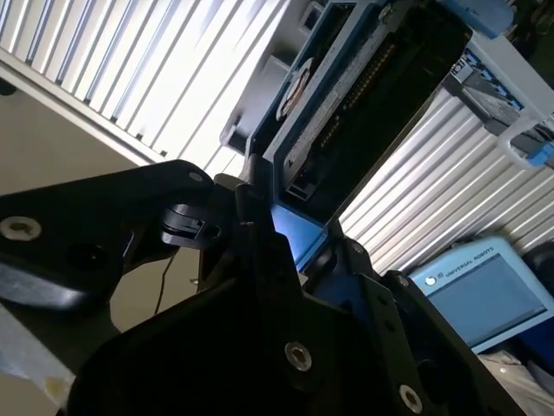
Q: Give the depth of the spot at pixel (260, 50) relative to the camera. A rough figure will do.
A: 43 cm
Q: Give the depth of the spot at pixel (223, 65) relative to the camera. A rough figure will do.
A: 44 cm
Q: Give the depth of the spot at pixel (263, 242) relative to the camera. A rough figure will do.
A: 9 cm
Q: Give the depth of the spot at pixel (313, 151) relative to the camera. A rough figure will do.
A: 13 cm
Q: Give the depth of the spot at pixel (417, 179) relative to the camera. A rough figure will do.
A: 50 cm
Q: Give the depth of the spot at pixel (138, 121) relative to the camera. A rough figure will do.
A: 48 cm
